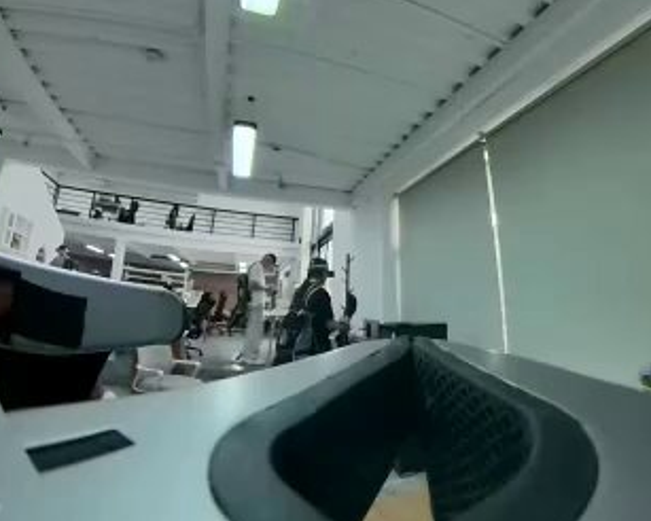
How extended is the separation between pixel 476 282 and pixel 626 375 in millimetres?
1367

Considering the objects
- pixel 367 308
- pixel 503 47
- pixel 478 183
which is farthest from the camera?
pixel 367 308

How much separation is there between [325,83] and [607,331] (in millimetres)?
2598

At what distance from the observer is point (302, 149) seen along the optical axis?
3.54 m

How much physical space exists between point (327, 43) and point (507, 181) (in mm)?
1649

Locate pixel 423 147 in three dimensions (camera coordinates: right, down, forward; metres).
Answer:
(0.915, -1.086, 2.847)

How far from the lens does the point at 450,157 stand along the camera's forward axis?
276.5 centimetres

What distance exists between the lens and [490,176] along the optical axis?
2228 mm

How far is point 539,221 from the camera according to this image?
69.28 inches

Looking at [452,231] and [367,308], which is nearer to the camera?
[452,231]

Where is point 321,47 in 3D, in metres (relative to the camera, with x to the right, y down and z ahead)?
(-0.098, -1.436, 1.918)

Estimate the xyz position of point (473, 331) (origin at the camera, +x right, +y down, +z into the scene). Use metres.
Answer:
(1.170, 0.624, 2.452)

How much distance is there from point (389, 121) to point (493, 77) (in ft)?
3.92

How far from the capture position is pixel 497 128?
2110mm

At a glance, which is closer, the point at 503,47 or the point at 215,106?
the point at 503,47

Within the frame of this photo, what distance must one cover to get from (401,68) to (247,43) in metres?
1.14

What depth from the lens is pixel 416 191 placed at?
3.48 meters

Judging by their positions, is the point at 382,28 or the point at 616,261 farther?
the point at 382,28

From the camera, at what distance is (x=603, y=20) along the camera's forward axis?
96.7 centimetres

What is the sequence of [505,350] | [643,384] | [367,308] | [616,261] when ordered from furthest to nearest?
[367,308]
[505,350]
[616,261]
[643,384]

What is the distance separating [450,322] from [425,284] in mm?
578

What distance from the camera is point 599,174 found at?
51.09 inches

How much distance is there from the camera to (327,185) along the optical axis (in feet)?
15.23
